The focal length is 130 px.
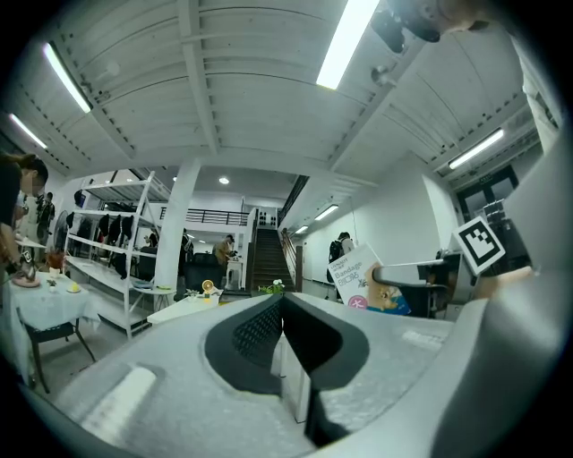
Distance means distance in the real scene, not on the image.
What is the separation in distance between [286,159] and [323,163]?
0.71m

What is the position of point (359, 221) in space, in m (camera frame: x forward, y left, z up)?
(3.197, -1.930, 0.162)

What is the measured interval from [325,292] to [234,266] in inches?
101.95

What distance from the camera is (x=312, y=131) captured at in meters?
1.77

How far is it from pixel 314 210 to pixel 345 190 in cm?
142.9

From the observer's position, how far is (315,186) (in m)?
3.11

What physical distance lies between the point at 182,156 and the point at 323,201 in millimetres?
3637

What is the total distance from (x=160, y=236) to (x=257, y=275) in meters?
2.96

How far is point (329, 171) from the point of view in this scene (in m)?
2.30

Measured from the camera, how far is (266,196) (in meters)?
8.56

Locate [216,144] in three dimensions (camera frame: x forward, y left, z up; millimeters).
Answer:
(1825, 1072, 1326)

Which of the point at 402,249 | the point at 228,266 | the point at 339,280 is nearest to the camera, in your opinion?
the point at 339,280

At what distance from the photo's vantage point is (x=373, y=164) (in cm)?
226.7

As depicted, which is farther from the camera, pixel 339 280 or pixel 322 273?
pixel 322 273

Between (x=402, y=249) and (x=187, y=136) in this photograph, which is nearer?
(x=187, y=136)

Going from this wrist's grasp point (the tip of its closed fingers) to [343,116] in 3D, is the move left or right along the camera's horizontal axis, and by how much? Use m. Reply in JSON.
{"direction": "right", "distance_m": 0.803}

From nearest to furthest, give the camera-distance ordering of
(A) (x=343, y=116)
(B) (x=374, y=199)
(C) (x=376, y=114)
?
(C) (x=376, y=114) → (A) (x=343, y=116) → (B) (x=374, y=199)

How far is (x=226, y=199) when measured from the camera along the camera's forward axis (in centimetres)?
793.2

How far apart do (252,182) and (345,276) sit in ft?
25.61

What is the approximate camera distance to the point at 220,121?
5.064 ft

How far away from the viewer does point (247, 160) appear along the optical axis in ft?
6.82

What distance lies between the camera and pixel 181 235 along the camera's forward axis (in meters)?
1.72

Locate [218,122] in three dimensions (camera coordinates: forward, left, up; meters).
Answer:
(1.565, 0.955, 1.526)

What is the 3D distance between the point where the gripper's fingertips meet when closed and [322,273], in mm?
5143

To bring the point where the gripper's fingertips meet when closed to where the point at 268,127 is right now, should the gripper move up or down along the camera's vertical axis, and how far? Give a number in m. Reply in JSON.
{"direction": "up", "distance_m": 1.526}

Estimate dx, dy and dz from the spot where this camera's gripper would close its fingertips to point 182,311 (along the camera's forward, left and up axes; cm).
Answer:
(45.8, 56.3, -40.7)

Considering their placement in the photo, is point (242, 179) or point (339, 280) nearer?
point (339, 280)
